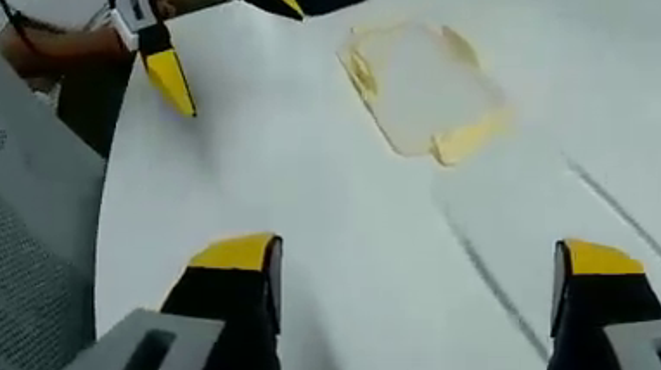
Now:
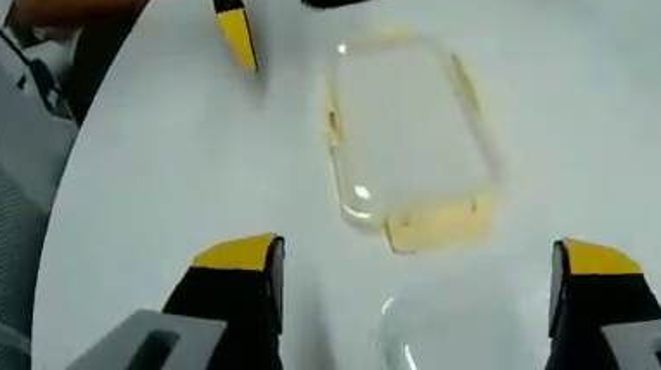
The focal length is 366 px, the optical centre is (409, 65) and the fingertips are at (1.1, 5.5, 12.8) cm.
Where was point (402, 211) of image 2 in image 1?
[443, 132]
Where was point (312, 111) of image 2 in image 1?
[341, 81]
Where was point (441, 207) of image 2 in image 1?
[468, 126]
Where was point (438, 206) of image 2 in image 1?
[466, 126]
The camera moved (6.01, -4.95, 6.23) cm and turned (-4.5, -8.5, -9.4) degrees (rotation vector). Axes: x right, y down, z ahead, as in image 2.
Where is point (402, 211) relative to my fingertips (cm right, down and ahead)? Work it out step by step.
In image 1: (443, 132)
Lens distortion: small
With the camera's turn undone = (443, 132) rotated by (4.5, 8.5, 9.4) degrees = (489, 113)
Parallax in y = 113 - 211 = -98 px
Pixels from centre = 113 - 65 = 48 px
Depth = (focal length * move down - pixels from centre * move ahead) / parallax = (366 * (-4.95) - 48 * 6.23) / (-98) = (-1811.7 - 299.04) / (-98) = -2110.74 / (-98) = 21.5 cm
Right of the camera ~ -0.5 cm
Down from the camera ~ 9.2 cm
From the fingertips = (right, down, depth) - fingertips = (-0.5, 9.2, 21.5) - (1.1, 5.5, 12.8) = (-1.6, 3.7, 8.7) cm
Between the fingers? no
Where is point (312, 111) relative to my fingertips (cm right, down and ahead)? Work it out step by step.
In image 1: (341, 81)
Lens distortion: small
With the camera's turn undone = (341, 81) rotated by (4.5, 8.5, 9.4) degrees = (396, 46)
Parallax in x = 396 - 312 = 84 px
Pixels from centre = 396 - 409 = -13 px
Depth = (focal length * move right - pixels from centre * move ahead) / parallax = (366 * 6.01 - (-13) * 6.23) / 84 = (2199.66 - (-80.99)) / 84 = 2280.65 / 84 = 27.2 cm
Right of the camera ~ -7.5 cm
Down from the camera ~ 3.6 cm
From the fingertips = (right, down, depth) - fingertips = (-7.5, 3.6, 27.2) - (1.1, 5.5, 12.8) = (-8.6, -1.9, 14.4) cm
Between the fingers? no
